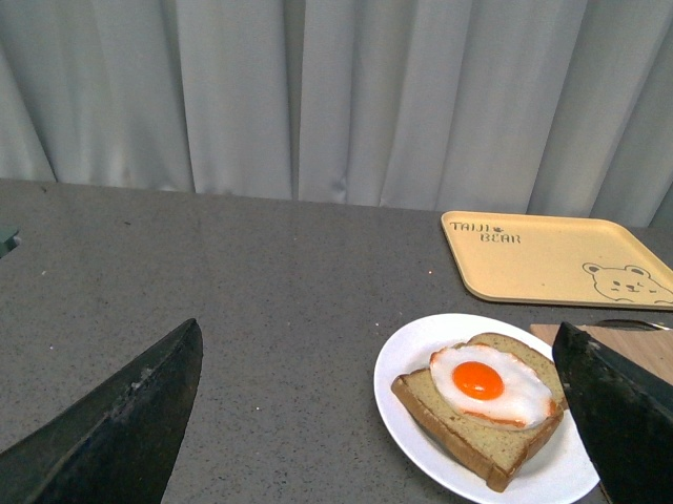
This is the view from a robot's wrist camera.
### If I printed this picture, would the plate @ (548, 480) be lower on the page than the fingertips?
yes

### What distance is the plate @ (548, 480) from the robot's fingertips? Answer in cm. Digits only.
30.6

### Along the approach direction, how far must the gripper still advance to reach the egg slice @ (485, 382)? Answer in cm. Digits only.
17.8

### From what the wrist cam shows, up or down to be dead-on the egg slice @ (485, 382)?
down

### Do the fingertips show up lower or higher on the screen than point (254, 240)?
lower

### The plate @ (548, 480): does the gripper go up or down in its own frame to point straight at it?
down

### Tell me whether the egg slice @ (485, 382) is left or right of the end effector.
right

